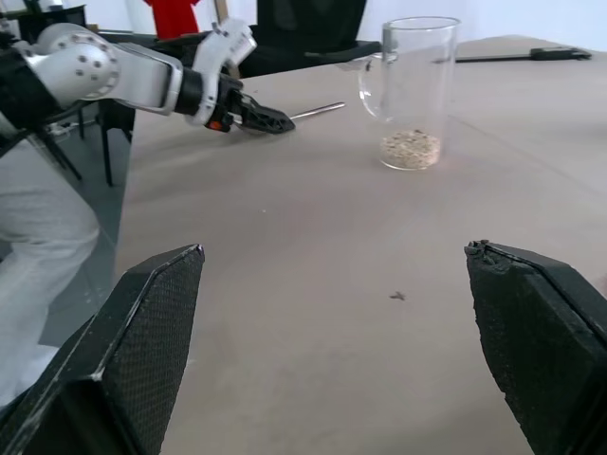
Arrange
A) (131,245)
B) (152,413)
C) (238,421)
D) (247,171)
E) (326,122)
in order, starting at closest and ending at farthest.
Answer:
(152,413), (238,421), (131,245), (247,171), (326,122)

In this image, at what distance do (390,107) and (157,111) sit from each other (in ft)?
0.766

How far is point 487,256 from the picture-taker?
9.0 cm

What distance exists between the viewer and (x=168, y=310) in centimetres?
7.6

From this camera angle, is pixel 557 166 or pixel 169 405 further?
pixel 557 166

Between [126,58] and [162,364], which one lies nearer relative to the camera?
[162,364]

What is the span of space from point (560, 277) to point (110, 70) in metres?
0.378

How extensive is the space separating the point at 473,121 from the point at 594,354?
0.436 meters

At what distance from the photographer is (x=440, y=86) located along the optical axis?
0.327 meters

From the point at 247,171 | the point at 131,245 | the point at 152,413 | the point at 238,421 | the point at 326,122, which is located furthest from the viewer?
the point at 326,122

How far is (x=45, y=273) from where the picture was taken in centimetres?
81.0

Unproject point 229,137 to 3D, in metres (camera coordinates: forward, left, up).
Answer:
(0.468, 0.088, 0.109)

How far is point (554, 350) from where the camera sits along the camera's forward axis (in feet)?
0.208

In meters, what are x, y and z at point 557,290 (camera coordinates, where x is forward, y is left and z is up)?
(0.067, -0.047, -0.012)

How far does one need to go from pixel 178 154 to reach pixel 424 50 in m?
0.288

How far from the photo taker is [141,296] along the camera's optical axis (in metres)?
0.067

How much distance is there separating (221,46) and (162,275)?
39.3 centimetres

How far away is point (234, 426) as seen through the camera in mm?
177

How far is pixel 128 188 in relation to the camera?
0.385 meters

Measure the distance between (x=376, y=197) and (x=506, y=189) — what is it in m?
0.111

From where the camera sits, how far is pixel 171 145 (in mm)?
466

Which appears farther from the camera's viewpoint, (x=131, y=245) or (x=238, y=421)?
(x=131, y=245)

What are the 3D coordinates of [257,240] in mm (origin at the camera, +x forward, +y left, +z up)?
(293, 32, -12)
